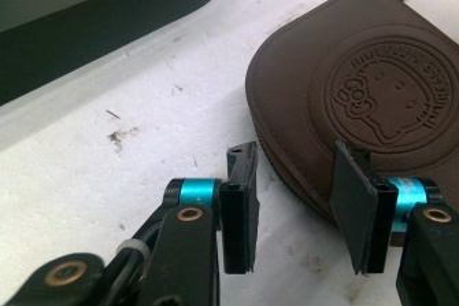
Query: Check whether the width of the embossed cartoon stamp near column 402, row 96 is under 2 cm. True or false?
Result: False
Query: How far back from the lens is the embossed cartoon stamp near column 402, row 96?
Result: 11.0 cm.
